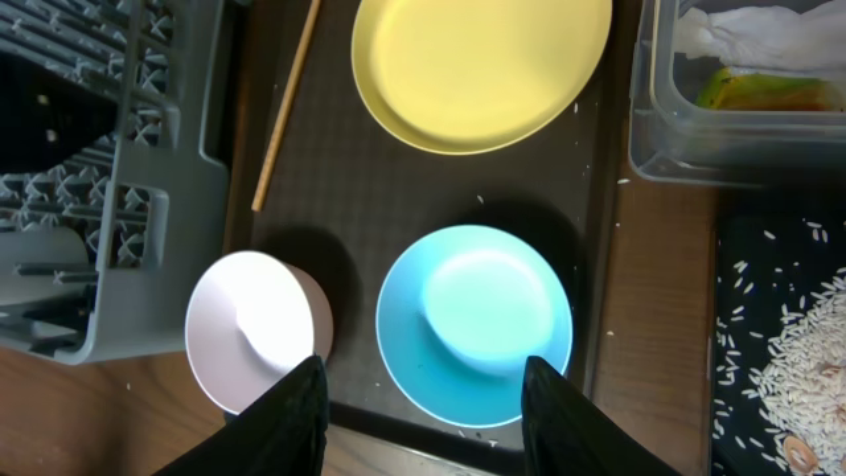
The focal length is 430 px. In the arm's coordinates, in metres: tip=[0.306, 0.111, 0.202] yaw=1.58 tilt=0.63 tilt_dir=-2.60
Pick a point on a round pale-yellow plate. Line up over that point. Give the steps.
Round pale-yellow plate: pixel (473, 68)
Where the gripper would land: (528, 320)
Offset right in the image ≈ -0.035 m
Offset up in the image ≈ 0.181 m
Image right, in the arm's axes = (cos(yaw), sin(yaw)) = (cos(1.58), sin(1.58)) = (-0.009, 1.000)
Image up, in the arm's axes = (-sin(yaw), cos(yaw)) = (-1.000, -0.009)
Move = offset right * image right + offset up * image up = -0.035 * (-0.009, 1.000) + 0.181 * (-1.000, -0.009) = (-0.181, -0.037) m
Target = tip + move = (0.306, 0.111) + (-0.181, -0.037) = (0.125, 0.074) m
Length of the move = sqrt((-0.181)^2 + (-0.037)^2) = 0.185 m
Already lined up (within 0.02 m)? 0.185 >= 0.02, so no
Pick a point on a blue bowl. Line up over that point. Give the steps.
Blue bowl: pixel (473, 306)
Where the gripper would land: (528, 320)
Offset right in the image ≈ -0.038 m
Offset up in the image ≈ 0.008 m
Image right, in the arm's axes = (cos(yaw), sin(yaw)) = (cos(1.58), sin(1.58)) = (-0.009, 1.000)
Image up, in the arm's axes = (-sin(yaw), cos(yaw)) = (-1.000, -0.009)
Move = offset right * image right + offset up * image up = -0.038 * (-0.009, 1.000) + 0.008 * (-1.000, -0.009) = (-0.008, -0.038) m
Target = tip + move = (0.306, 0.111) + (-0.008, -0.038) = (0.298, 0.073) m
Length of the move = sqrt((-0.008)^2 + (-0.038)^2) = 0.039 m
Already lined up (within 0.02 m)? 0.039 >= 0.02, so no
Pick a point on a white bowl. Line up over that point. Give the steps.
White bowl: pixel (259, 311)
Where the gripper would land: (528, 320)
Offset right in the image ≈ -0.219 m
Offset up in the image ≈ 0.000 m
Image right, in the arm's axes = (cos(yaw), sin(yaw)) = (cos(1.58), sin(1.58)) = (-0.009, 1.000)
Image up, in the arm's axes = (-sin(yaw), cos(yaw)) = (-1.000, -0.009)
Move = offset right * image right + offset up * image up = -0.219 * (-0.009, 1.000) + 0.000 * (-1.000, -0.009) = (0.002, -0.219) m
Target = tip + move = (0.306, 0.111) + (0.002, -0.219) = (0.308, -0.108) m
Length of the move = sqrt(0.002^2 + (-0.219)^2) = 0.219 m
Already lined up (within 0.02 m)? 0.219 >= 0.02, so no
